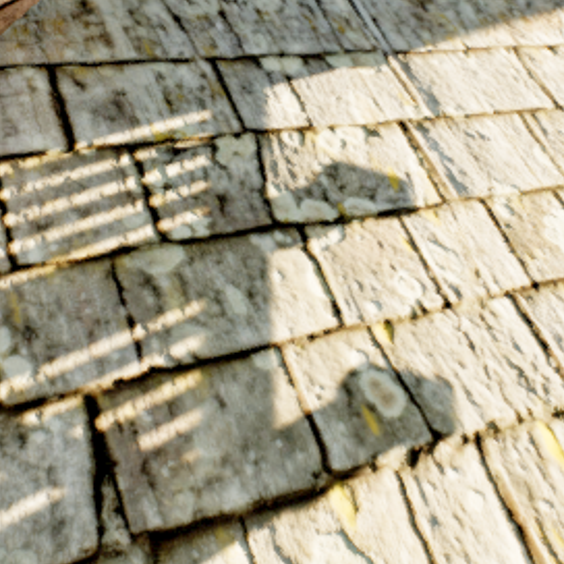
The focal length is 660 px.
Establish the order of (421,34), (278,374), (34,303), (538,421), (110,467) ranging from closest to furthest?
(110,467)
(34,303)
(278,374)
(538,421)
(421,34)

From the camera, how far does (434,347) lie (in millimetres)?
1780

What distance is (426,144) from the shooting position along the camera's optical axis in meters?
2.15

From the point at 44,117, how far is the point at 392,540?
130cm

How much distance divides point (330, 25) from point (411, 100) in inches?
15.7

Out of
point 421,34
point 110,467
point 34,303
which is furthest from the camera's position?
point 421,34

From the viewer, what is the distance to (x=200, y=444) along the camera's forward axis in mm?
1449

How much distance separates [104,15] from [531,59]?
166 centimetres

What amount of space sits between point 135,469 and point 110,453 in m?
0.06

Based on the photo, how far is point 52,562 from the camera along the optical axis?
4.12 feet

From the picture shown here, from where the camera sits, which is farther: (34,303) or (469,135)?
(469,135)

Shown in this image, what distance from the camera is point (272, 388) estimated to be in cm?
157

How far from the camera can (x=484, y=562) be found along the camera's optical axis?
1562 mm

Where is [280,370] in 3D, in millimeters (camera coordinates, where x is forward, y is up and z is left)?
(1596, -192, 12)

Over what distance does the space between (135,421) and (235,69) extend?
114 cm

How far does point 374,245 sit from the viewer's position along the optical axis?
6.14 feet

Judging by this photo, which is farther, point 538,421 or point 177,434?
point 538,421

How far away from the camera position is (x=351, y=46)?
7.44 ft

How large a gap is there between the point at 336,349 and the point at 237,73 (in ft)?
3.01

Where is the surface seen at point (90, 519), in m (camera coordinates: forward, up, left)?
(1.31, -0.44, 0.37)

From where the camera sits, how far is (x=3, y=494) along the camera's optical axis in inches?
50.0

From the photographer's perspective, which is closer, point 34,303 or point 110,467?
point 110,467

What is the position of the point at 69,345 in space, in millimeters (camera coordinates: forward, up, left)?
(1439, -131, 467)
